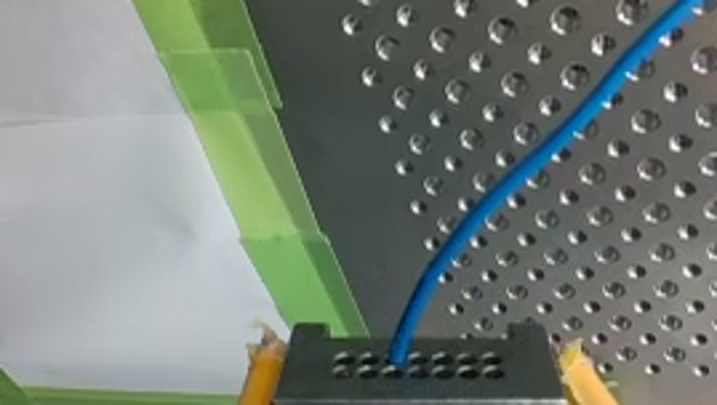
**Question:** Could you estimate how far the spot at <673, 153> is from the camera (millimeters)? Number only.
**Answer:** 274

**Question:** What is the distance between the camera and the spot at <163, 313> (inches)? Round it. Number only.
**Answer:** 17

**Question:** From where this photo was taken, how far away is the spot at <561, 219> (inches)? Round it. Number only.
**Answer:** 12

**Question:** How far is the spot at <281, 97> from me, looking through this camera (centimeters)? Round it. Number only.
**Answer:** 31

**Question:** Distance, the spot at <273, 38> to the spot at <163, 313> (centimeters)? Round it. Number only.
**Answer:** 20

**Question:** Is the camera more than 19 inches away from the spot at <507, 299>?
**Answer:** No.

